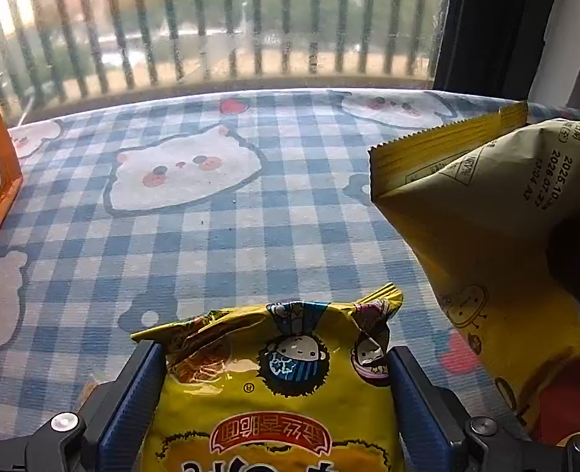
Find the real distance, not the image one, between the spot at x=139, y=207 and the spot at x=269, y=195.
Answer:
0.077 m
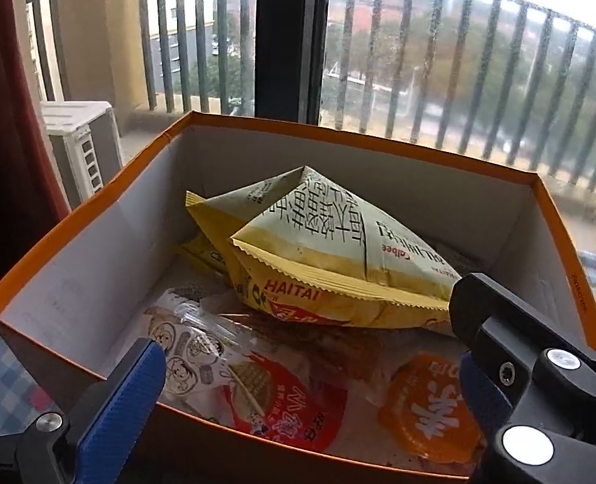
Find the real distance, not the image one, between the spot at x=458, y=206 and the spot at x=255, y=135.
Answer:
0.173 m
